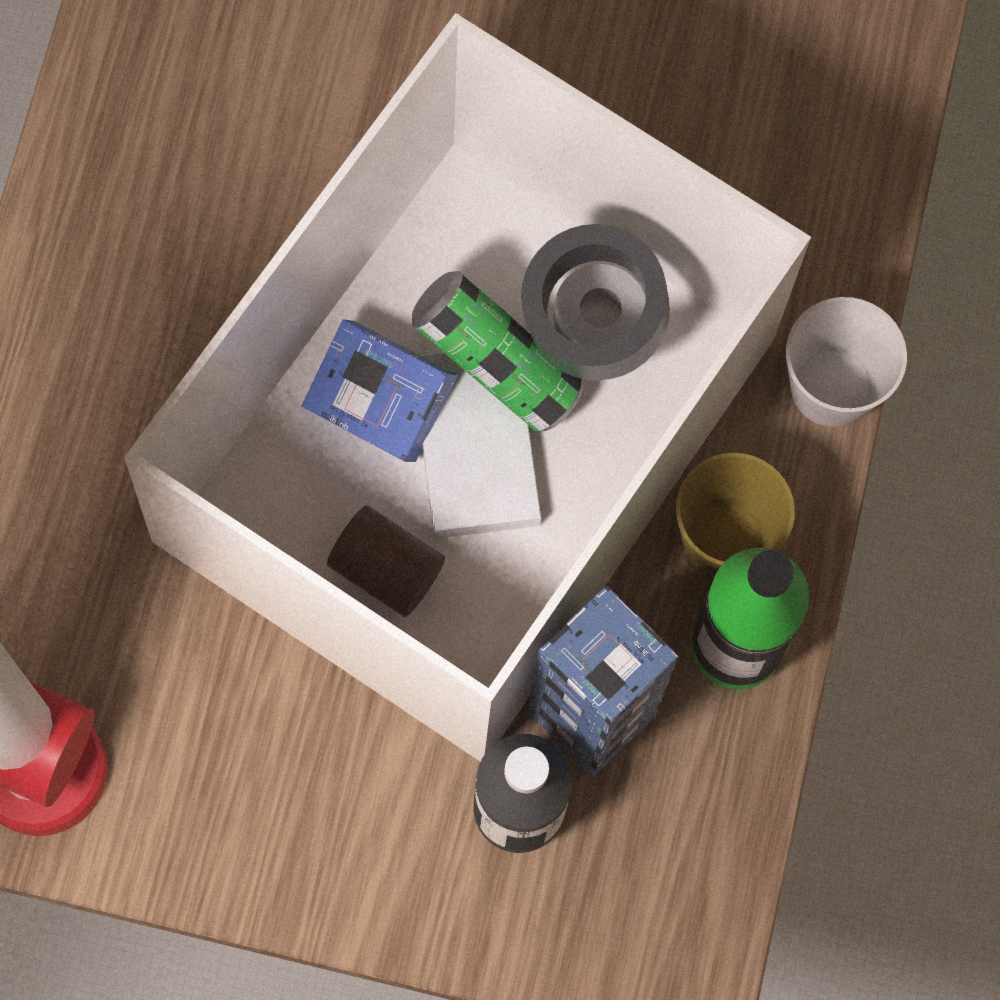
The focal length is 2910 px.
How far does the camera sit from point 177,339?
7.310 ft

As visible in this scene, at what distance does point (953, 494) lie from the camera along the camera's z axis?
3.083 m

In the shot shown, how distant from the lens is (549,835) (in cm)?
209.5

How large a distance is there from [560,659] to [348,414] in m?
0.316

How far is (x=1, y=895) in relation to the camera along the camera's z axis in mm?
2937

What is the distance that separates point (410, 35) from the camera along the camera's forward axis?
2.304 meters

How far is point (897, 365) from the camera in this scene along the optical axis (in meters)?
2.168

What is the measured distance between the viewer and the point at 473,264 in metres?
2.249

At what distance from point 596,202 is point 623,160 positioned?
105 millimetres

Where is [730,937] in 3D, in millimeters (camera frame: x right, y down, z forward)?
(168, 318, 2114)

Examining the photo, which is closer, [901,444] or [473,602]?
[473,602]

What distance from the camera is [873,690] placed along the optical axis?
302.2 centimetres

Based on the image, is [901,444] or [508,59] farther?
[901,444]

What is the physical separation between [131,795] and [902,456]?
121.7cm

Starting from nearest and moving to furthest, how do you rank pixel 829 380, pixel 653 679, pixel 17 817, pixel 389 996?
pixel 653 679
pixel 17 817
pixel 829 380
pixel 389 996

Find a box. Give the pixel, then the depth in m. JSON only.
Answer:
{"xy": [379, 390], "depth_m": 2.169}

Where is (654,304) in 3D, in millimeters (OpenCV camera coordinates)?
(112, -142, 2111)

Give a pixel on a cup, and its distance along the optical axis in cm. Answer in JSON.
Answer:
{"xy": [843, 360], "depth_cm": 223.5}

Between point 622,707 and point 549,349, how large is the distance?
30.0 centimetres
